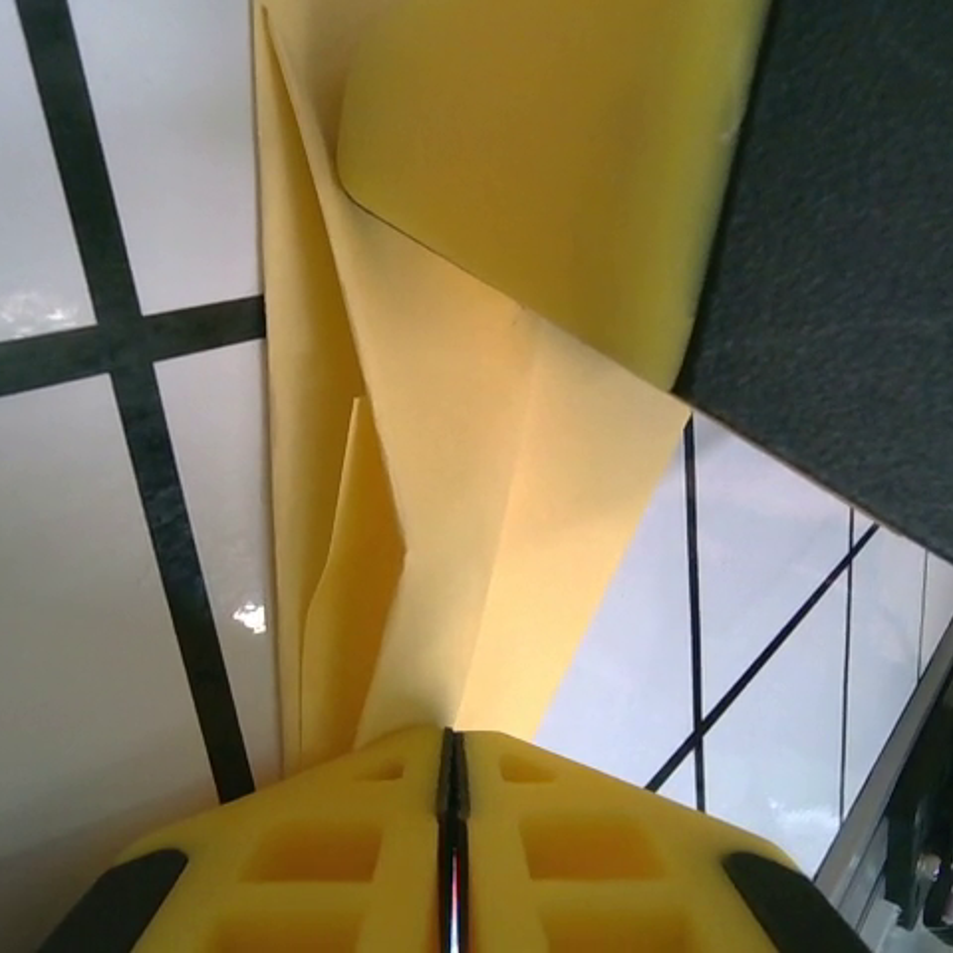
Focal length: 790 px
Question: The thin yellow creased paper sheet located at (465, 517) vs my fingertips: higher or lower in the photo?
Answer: Higher

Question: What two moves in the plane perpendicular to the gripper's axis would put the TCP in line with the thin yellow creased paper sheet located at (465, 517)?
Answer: Right by 0.002 m and up by 0.024 m

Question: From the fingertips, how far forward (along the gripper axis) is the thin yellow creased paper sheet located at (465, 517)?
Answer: About 0.018 m

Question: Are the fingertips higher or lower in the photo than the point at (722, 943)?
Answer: Higher

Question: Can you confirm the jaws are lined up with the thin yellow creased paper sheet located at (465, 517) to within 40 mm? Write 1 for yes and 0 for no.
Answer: 1

